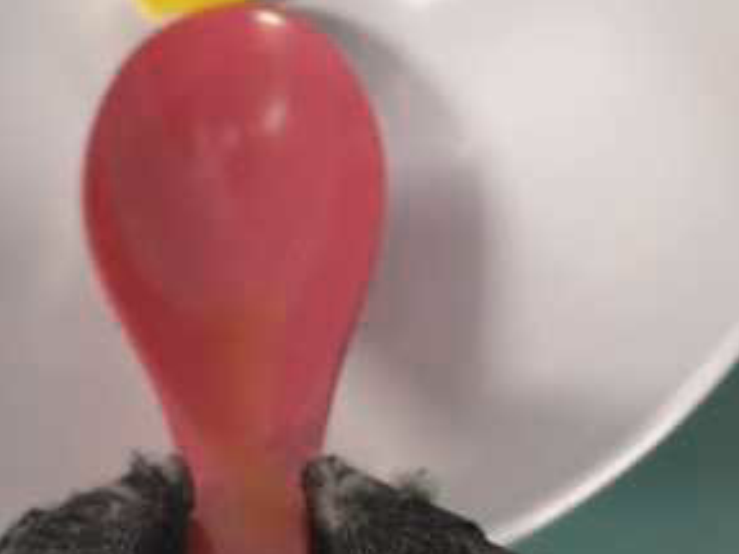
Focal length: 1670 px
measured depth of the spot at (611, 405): 7.7 inches.
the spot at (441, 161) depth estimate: 8.9 inches.
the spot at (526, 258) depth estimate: 8.5 inches.
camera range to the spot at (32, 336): 8.8 inches.
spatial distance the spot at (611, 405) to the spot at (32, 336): 3.1 inches.
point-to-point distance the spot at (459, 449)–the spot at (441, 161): 1.7 inches.
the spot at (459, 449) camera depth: 8.1 inches.
